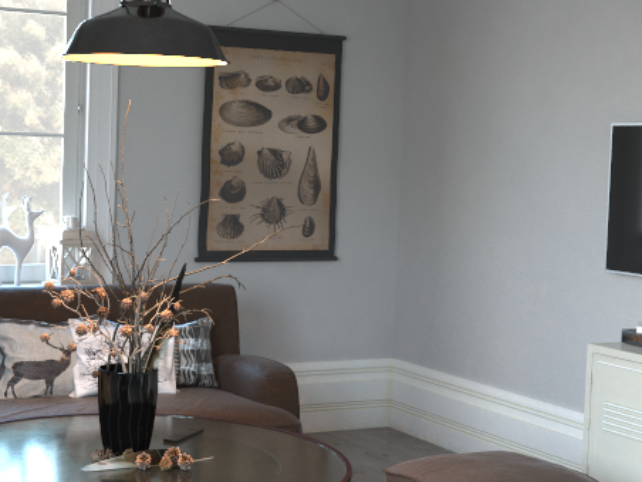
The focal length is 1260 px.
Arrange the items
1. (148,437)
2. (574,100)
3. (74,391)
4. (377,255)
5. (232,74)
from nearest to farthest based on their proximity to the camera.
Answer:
(148,437) < (74,391) < (574,100) < (232,74) < (377,255)

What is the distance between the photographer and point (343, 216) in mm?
6475

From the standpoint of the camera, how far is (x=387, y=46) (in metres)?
6.53

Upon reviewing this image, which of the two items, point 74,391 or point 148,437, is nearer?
point 148,437

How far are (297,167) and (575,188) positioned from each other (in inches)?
57.3

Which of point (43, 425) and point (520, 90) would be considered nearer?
point (43, 425)

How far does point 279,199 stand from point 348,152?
0.48m

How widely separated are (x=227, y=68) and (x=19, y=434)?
2570mm

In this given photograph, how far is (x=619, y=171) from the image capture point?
17.0 ft

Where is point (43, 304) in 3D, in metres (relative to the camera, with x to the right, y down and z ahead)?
(-1.13, 0.26, 5.08)

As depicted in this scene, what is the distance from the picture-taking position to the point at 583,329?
17.8ft

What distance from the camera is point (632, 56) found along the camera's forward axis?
5.17 m

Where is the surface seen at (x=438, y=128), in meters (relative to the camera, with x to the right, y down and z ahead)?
(0.58, -0.56, 6.33)

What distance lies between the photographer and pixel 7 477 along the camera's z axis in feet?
11.3

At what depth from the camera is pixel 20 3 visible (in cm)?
559

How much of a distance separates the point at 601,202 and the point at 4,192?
8.57 feet

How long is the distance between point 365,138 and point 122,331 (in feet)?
10.2

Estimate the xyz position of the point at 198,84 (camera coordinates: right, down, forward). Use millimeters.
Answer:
(-591, -752, 6014)

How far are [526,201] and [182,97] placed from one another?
168cm

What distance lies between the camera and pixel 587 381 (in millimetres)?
4645

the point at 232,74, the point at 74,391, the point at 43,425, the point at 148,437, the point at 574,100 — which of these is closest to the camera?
the point at 148,437

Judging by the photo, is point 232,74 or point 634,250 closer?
point 634,250

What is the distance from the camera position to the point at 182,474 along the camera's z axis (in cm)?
358
